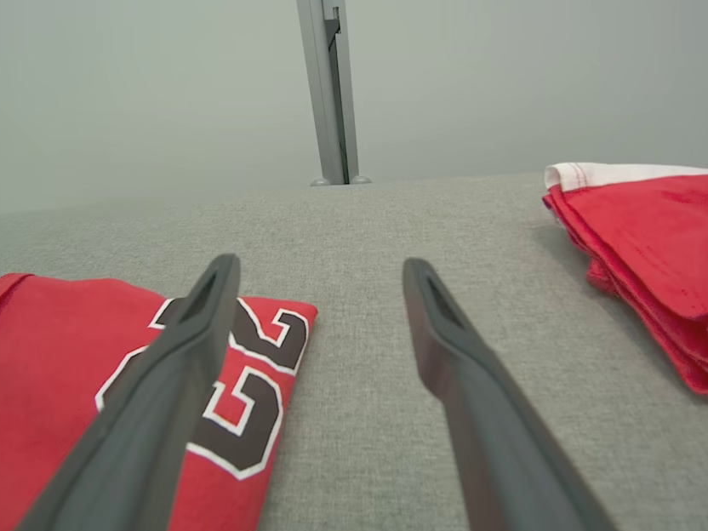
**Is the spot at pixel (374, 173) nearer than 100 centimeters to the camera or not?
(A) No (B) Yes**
B

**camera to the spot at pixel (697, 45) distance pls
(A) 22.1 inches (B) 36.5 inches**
A

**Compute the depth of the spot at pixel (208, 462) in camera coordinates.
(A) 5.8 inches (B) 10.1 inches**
A

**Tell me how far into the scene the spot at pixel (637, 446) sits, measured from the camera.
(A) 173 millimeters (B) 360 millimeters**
A

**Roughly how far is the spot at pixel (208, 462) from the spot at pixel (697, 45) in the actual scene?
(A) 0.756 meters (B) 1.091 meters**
A

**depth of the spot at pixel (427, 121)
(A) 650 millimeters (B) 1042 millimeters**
A

